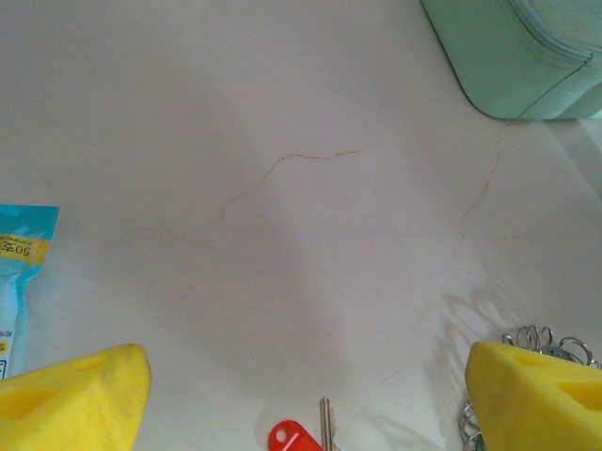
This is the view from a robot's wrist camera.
Input: Spin the picture a full turn in its own plane. Which side of the red key at column 287, row 436 is the blue-white packet at column 25, row 225 on then, right or left?
Output: Left
Input: Measuring the gap starting at the blue-white packet at column 25, row 225 and ending at the gripper, which direction would the ruler point, from the camera's view, right or left?
Output: Right
